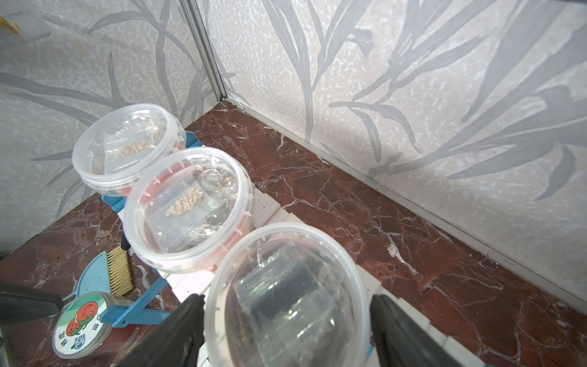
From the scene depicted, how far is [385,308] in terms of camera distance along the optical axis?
83 millimetres

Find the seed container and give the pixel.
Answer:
[286,296]

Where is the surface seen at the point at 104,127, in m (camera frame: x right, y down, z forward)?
(-0.134, -0.040, 0.152)

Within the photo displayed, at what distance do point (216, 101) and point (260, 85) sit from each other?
26.0 cm

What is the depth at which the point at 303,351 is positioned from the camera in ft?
0.254

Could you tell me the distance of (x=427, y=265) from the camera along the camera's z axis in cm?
40.4

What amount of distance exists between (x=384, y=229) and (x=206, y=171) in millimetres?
424

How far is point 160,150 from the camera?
13.5 cm

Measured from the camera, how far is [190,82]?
67.9 centimetres

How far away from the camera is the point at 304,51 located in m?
0.436

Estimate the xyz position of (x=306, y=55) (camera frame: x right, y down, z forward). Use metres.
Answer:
(0.041, -0.258, 0.442)

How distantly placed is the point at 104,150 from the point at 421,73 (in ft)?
1.341

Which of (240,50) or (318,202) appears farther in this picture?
(240,50)

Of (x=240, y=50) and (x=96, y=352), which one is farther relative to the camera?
(x=240, y=50)

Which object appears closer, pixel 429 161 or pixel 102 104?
pixel 429 161

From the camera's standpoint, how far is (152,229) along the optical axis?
0.364ft

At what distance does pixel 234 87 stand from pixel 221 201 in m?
0.682

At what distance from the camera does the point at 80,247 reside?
0.481 metres
